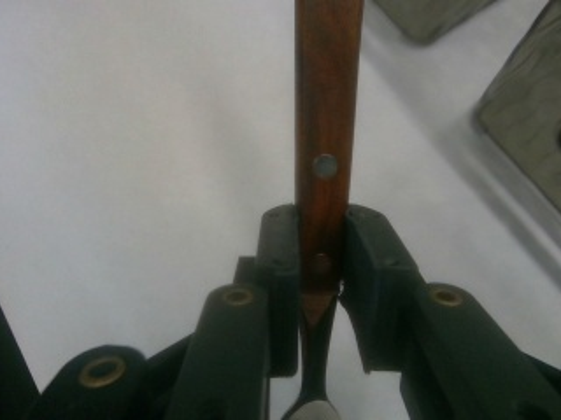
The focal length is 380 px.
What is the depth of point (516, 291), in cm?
16.5
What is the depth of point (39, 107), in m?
0.210
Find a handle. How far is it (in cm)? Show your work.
Pixel: (326, 132)
Opposite edges: (297, 162), (351, 162)
Apparent size = 351 − 297 = 54 px
Actual size ≈ 1.2 cm
Distance = focal length × actual size / apparent size = 380 × 1.2 / 54 = 8.4 cm
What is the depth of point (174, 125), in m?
0.200
